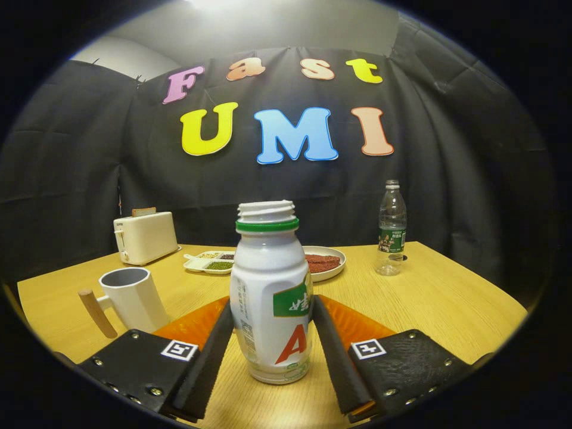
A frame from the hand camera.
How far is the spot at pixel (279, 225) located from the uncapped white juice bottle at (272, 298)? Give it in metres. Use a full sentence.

The uncapped white juice bottle at (272, 298) lies at a distance from the spot at pixel (279, 225) of about 0.047 metres.

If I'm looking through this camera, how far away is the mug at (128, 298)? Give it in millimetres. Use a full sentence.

From where the picture was taken, the mug at (128, 298) is about 159 millimetres away.

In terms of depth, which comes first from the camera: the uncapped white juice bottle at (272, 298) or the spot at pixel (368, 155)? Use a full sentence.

Comparing the uncapped white juice bottle at (272, 298) and the spot at pixel (368, 155), the smaller distance from the camera belongs to the uncapped white juice bottle at (272, 298).

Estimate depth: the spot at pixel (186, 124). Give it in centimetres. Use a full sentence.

The spot at pixel (186, 124) is at a depth of 86.0 centimetres.

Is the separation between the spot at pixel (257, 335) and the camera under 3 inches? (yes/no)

No.

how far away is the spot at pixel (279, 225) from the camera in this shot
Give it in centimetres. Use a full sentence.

The spot at pixel (279, 225) has a depth from the camera of 10.5 centimetres.

